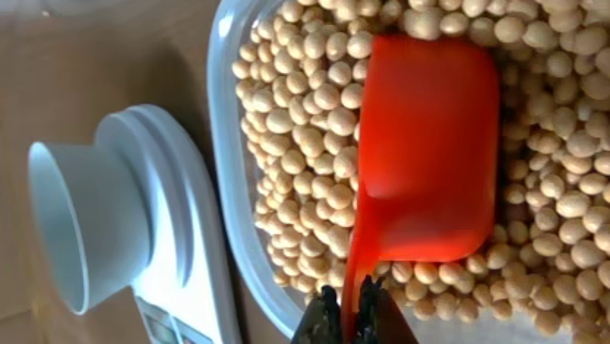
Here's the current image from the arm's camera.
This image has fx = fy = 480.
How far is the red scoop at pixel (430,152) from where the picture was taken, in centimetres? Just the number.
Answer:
10.3
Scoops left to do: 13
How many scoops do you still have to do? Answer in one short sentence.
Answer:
I have 13 scoops left to do.
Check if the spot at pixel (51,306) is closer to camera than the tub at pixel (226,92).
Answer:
nope
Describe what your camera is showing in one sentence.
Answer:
A red scoop held by dark gripper tips lies over a clear container of round beige beans, with a pale cup on a white, scale-like device to the left.
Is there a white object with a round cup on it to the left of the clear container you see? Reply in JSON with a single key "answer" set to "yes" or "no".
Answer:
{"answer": "yes"}
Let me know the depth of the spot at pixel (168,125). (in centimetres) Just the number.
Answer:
32.5
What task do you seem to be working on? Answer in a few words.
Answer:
Scooping dried beans, perhaps to weigh them
